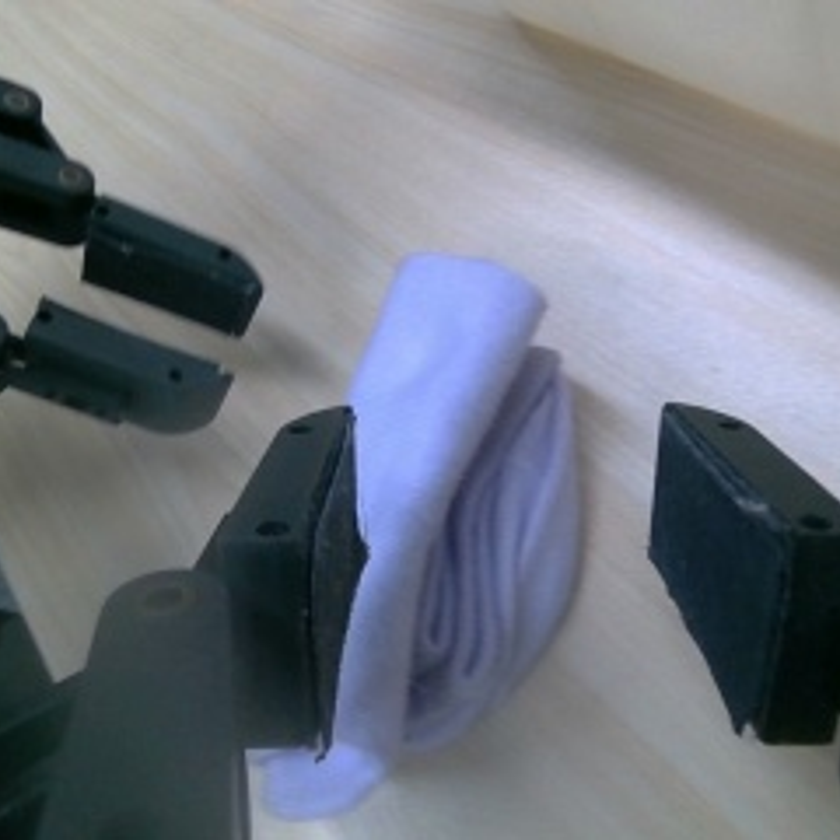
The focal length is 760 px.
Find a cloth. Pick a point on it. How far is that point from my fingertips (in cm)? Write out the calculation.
Where the fingertips would meet: pixel (500, 463), depth ≈ 11.2 cm
Cloth: pixel (460, 393), depth ≈ 13.9 cm
Forward = object depth - fingertip depth = 13.9 - 11.2 = 2.7 cm
Right of the fingertips ≈ -0.5 cm
Down from the fingertips ≈ -1.1 cm
Straight-line distance = sqrt(forward^2 + right^2 + down^2) = sqrt(2.7^2 + (-0.5)^2 + (-1.1)^2) = 3.0 cm
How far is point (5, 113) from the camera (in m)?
0.166
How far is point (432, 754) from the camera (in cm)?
15.2
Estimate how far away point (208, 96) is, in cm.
26.1
